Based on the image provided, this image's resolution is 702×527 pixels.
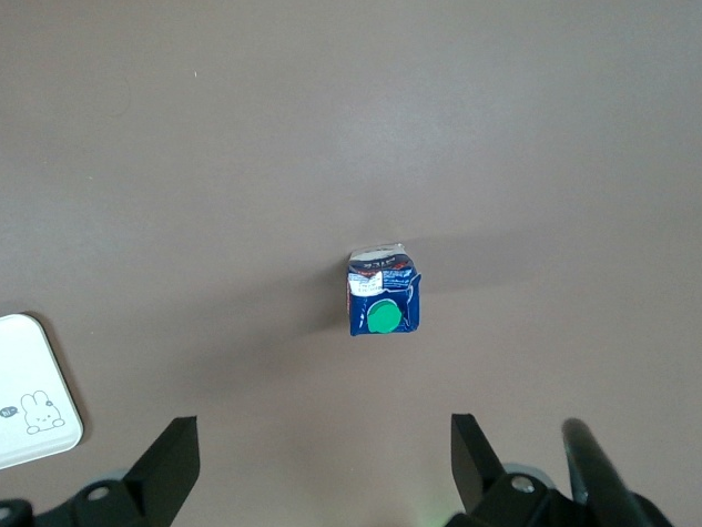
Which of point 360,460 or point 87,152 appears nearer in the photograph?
point 87,152

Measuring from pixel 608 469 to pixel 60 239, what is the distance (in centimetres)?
69.1

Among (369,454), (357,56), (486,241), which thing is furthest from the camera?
(369,454)

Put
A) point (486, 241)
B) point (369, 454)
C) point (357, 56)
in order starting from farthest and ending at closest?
point (369, 454) > point (486, 241) > point (357, 56)

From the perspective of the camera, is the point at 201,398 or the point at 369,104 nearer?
the point at 369,104

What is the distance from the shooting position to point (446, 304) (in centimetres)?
62.0

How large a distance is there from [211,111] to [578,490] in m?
0.587

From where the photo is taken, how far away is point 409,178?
0.592 meters

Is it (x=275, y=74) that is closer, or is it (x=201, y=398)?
(x=275, y=74)

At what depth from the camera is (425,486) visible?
0.667 metres

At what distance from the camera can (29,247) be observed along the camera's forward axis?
607mm

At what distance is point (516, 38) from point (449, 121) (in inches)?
5.36

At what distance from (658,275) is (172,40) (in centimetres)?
75.0

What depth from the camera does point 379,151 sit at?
23.10 inches

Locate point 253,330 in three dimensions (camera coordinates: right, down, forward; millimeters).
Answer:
(-142, 97, 627)

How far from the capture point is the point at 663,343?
0.629 metres

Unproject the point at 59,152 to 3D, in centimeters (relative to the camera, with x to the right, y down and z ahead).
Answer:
(-40.1, -15.3, 58.7)

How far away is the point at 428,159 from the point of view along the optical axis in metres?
0.588

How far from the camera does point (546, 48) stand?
1.852 ft

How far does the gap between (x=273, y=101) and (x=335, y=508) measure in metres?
0.618

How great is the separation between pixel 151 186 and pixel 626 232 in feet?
2.200

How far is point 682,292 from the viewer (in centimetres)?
61.7

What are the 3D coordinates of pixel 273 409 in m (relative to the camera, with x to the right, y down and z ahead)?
(-0.117, 0.221, 0.646)
